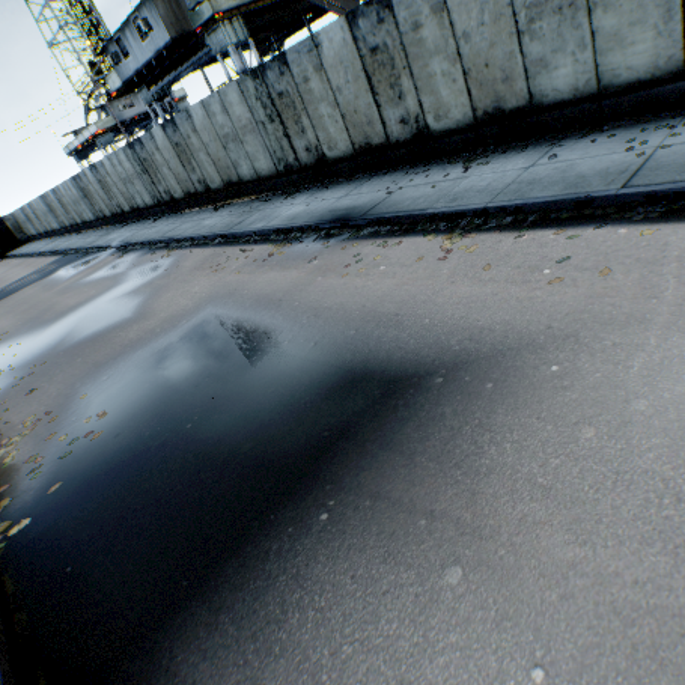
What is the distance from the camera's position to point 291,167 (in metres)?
14.9

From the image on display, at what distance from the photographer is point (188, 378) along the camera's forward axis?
691cm

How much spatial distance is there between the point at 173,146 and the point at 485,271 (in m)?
16.9

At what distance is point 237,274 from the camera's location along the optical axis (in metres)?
10.4

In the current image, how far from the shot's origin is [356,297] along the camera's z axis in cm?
699

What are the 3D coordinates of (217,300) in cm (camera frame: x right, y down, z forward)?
(-246, -83, 946)

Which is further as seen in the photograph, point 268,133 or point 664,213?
point 268,133

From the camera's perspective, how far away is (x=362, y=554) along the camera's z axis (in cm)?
335

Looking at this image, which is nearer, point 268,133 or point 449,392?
point 449,392

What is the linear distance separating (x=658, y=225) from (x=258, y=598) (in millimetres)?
5546

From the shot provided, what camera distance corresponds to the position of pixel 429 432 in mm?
4084

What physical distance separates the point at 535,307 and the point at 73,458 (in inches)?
234

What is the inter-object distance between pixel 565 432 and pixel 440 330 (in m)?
2.06

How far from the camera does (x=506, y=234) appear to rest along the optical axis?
22.2 ft

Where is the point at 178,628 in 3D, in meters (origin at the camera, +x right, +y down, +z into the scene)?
(-1.17, 2.04, 3.43)

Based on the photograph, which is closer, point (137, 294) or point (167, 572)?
point (167, 572)

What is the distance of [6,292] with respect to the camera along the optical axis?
79.6 ft

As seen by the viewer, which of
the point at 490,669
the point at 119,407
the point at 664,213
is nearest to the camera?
the point at 490,669

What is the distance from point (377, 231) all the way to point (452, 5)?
14.2 ft

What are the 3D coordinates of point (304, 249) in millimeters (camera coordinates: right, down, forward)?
(-788, -1948, 10019)

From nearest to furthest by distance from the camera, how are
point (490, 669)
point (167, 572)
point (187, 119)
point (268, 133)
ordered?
point (490, 669), point (167, 572), point (268, 133), point (187, 119)

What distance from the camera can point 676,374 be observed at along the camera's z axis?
3.59m

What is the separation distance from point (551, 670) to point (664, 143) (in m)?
7.05
